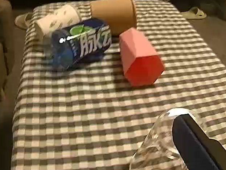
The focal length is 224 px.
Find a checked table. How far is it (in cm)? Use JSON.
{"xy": [90, 130], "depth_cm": 29.4}
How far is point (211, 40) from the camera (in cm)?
136.2
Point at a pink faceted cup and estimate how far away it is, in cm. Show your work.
Location: (141, 60)
Endpoints: (122, 67), (154, 48)
Size in the image = sqrt((154 - 122)^2 + (67 - 48)^2) = 37 px
Actual size ≈ 5.9 cm
Distance from the camera = focal length * actual size / size in the image = 224 * 5.9 / 37 = 35.7 cm
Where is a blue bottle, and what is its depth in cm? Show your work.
Location: (78, 48)
Endpoints: (44, 56), (111, 33)
Size in the image = sqrt((111 - 44)^2 + (56 - 33)^2) = 71 px
Actual size ≈ 12.4 cm
Distance from the camera = focal length * actual size / size in the image = 224 * 12.4 / 71 = 39.1 cm
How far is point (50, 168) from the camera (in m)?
0.247
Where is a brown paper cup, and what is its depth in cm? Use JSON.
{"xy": [113, 13], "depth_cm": 42.7}
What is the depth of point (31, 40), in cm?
45.9
